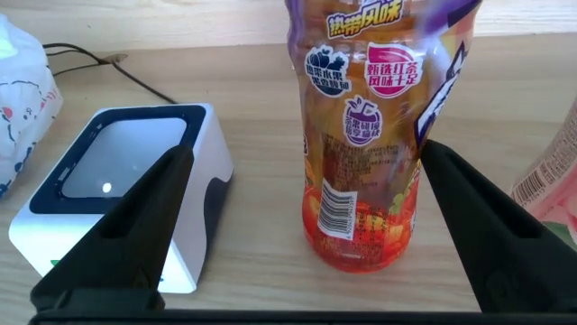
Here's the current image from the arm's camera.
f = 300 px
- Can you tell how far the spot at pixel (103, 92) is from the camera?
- 38.9 cm
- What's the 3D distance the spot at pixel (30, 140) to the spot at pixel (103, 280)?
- 29.1 cm
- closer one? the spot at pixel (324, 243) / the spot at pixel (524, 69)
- the spot at pixel (324, 243)
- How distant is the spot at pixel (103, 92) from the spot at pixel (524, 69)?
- 51.4 cm
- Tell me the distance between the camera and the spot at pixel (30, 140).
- 27.1 cm
